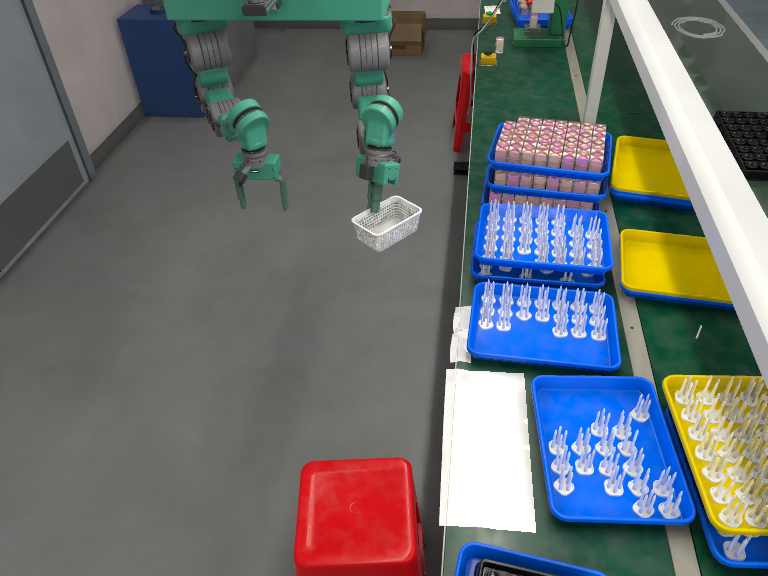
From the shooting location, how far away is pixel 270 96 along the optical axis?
4426 millimetres

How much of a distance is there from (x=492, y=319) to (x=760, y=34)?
2.33 m

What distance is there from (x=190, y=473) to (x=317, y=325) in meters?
0.79

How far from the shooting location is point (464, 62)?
3571mm

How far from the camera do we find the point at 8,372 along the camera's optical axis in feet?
8.35

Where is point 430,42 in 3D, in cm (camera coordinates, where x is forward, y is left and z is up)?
(508.6, -36.4, 192.4)

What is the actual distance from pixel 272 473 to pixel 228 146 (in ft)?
7.72

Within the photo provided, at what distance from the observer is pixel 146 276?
9.757ft

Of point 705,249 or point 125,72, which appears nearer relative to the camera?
point 705,249

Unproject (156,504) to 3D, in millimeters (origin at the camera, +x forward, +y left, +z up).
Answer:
(2078, 729, -693)

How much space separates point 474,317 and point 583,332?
0.26 m

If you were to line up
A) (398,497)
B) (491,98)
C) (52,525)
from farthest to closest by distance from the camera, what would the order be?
(491,98) → (52,525) → (398,497)

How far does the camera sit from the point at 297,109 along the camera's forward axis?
13.961ft

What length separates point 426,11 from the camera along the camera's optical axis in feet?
17.14

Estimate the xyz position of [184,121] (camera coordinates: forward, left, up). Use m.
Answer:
(4.182, 1.286, 1.073)

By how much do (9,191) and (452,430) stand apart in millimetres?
2631

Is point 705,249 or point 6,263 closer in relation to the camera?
point 705,249

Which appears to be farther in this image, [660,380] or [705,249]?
[705,249]

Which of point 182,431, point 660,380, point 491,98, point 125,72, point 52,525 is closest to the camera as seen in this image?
point 660,380

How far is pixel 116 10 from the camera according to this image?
3877 mm

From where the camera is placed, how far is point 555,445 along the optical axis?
1294 millimetres

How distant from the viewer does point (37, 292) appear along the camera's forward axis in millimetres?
2915

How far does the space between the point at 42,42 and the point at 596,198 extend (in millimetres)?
2796
